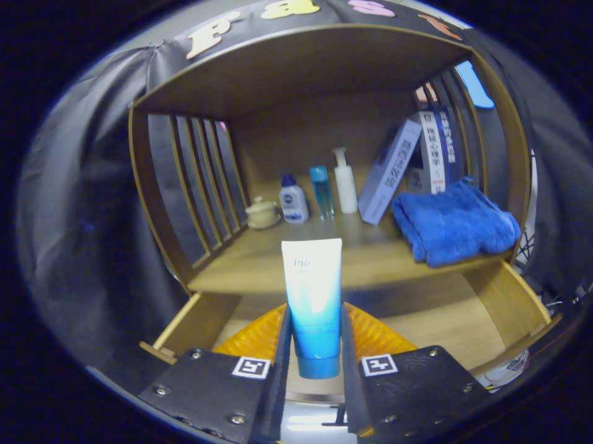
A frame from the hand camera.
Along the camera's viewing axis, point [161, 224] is 26.9 cm out.
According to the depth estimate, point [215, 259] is 37.7 cm from the camera.
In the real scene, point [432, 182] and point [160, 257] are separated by 82.2 cm, point to point.
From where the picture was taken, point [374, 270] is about 24.0 cm away.
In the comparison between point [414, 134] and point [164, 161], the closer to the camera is point [414, 134].
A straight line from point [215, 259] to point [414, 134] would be 46.7 cm long.
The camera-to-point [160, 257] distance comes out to 59.3 cm.
